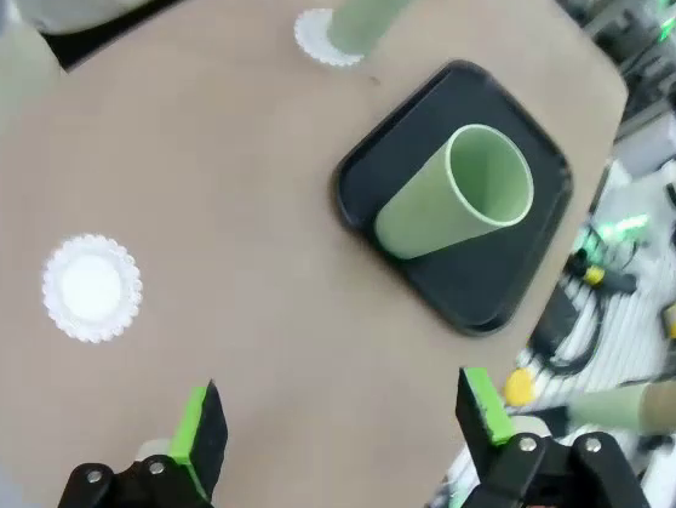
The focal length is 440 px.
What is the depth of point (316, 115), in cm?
49.6
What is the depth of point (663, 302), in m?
0.83
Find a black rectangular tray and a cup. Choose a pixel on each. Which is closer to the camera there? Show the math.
Black rectangular tray: at (474, 280), depth ≈ 50.2 cm
Cup: at (485, 183), depth ≈ 39.4 cm
Compare the depths: 39.4 < 50.2
Closer: cup
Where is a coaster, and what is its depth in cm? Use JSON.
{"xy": [311, 24], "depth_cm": 54.1}
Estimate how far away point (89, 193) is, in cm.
37.1
